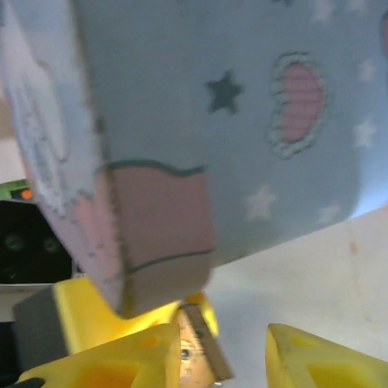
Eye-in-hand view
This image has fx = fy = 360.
Question: Can you tell me the distance from the gripper's fingers to the brass padlock at (203,348)? Use centimeters.
Answer: 1.4 centimetres

